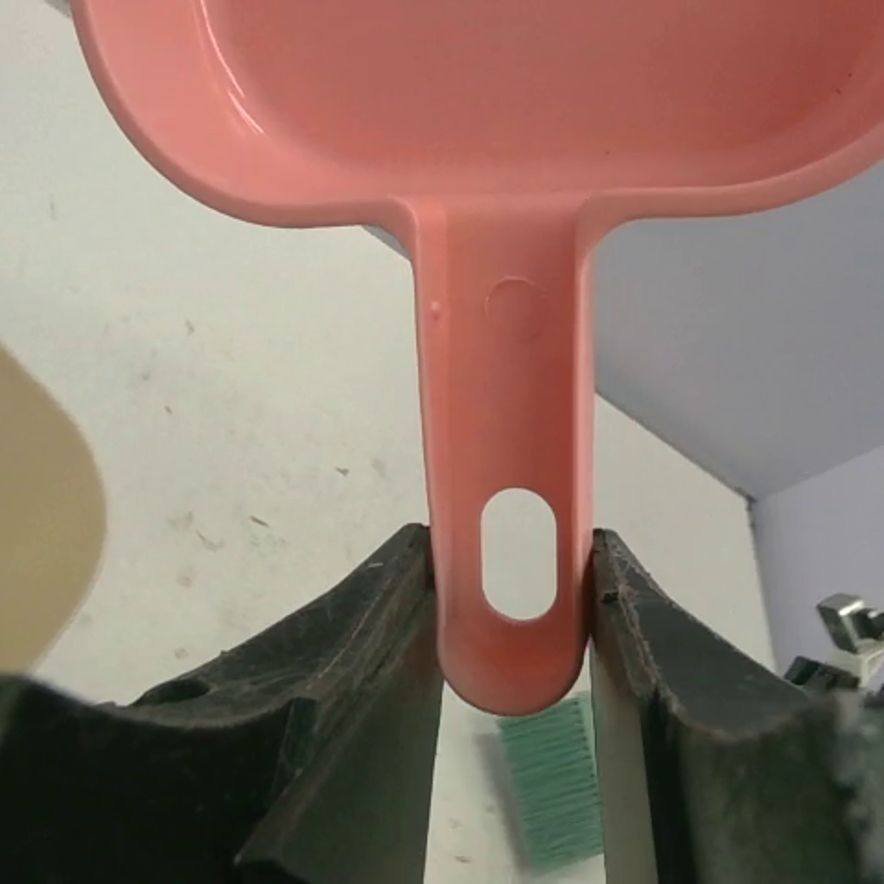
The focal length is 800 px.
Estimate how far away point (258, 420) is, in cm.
59.7
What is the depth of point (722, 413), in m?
1.05
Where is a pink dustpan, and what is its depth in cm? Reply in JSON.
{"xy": [494, 127], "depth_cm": 13.0}
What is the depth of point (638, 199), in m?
0.11
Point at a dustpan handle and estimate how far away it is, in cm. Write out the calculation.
Position in the image: (503, 339)
Opposite edges: (427, 464), (590, 453)
Span in pixels = √((590 - 427)² + (464 - 453)²) = 163 px
Actual span ≈ 2.5 cm
Depth = focal length · actual span / span in pixels = 800 · 2.5 / 163 = 12.3 cm
